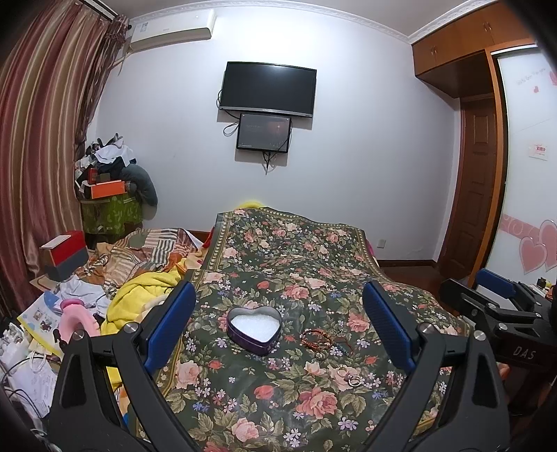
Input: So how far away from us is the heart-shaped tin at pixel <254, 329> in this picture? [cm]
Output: 34.2
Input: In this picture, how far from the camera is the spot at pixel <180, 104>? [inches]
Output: 57.1
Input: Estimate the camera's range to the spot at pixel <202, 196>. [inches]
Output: 66.6
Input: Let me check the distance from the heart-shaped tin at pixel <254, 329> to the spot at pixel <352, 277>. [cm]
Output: 52.9
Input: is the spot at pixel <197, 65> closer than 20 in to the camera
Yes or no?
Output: No.
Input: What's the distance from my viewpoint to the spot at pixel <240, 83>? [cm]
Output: 139.5
